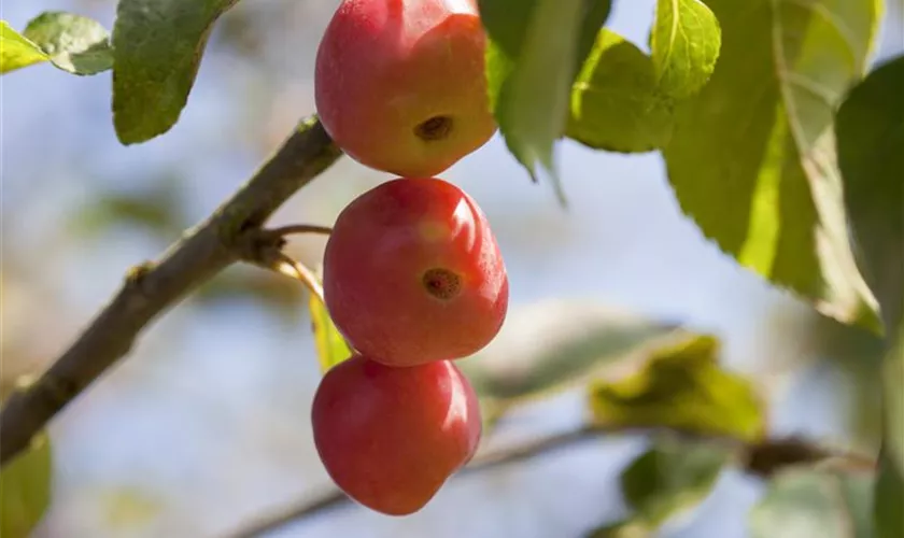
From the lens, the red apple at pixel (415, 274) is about 29.4 cm away.
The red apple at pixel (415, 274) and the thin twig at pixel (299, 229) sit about 3.6 cm from each other.
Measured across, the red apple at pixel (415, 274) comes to 3.3 cm.
